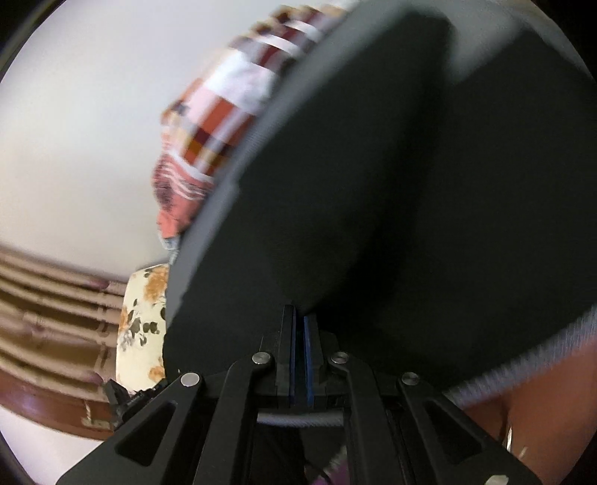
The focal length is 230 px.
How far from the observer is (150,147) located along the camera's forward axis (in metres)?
0.539

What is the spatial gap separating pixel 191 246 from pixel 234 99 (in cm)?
39.1

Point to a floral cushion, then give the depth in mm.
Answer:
(141, 328), 756 mm

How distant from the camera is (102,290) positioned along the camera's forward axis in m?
0.924

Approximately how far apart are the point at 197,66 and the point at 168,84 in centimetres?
8.9

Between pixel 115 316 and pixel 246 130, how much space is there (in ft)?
3.843

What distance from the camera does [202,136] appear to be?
0.400 meters

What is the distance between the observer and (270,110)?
363 millimetres

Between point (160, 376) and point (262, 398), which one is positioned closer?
point (262, 398)

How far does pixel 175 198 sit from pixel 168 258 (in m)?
0.618

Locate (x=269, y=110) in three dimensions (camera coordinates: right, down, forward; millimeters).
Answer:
(-52, -266, 369)

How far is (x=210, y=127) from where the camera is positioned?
15.32 inches

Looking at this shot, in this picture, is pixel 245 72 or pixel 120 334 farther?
pixel 120 334

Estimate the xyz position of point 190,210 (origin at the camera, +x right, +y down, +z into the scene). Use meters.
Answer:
(-0.282, -0.111, 0.556)

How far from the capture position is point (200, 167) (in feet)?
1.450

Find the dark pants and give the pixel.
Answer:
(391, 186)

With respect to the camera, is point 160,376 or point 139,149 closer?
point 139,149

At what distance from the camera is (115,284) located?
39.28 inches

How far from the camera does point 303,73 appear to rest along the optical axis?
0.997ft
